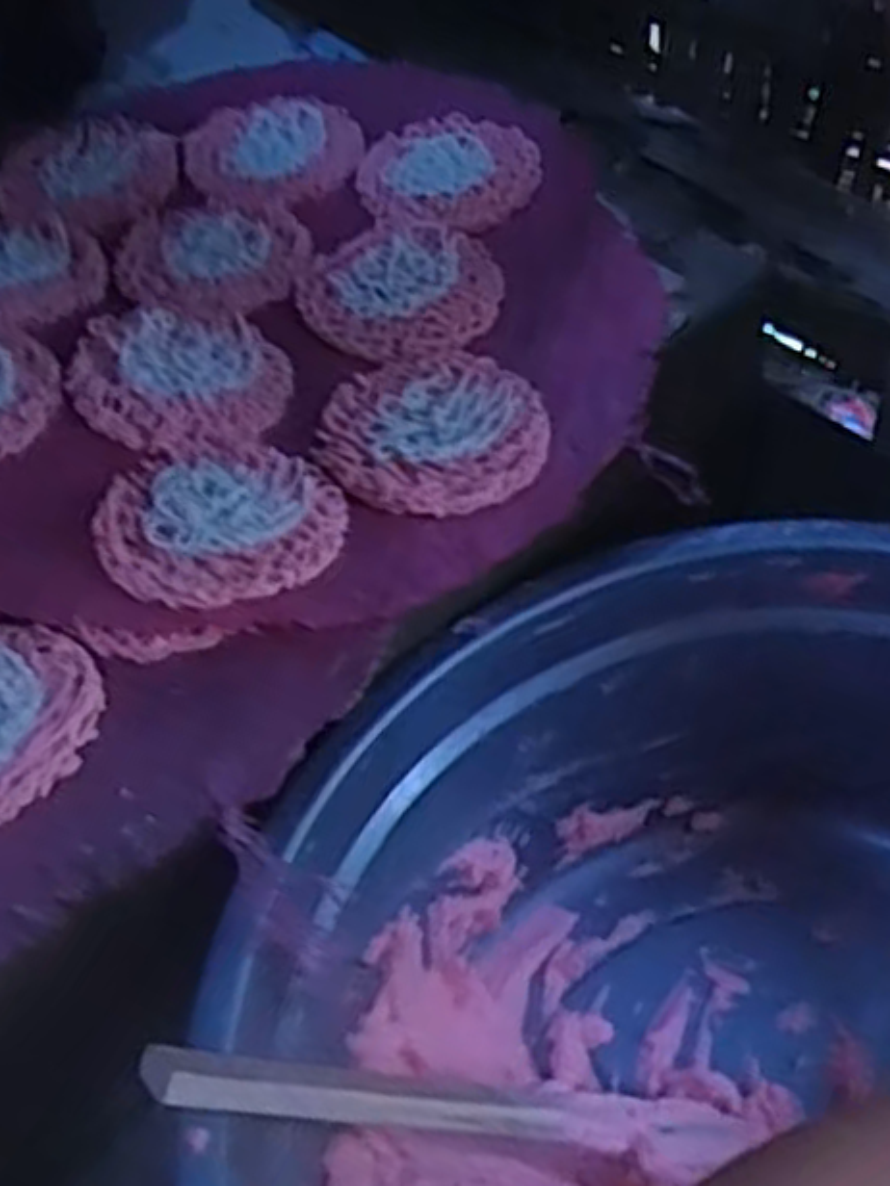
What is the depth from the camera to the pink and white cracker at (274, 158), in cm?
60.2
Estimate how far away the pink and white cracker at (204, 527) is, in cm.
44.5
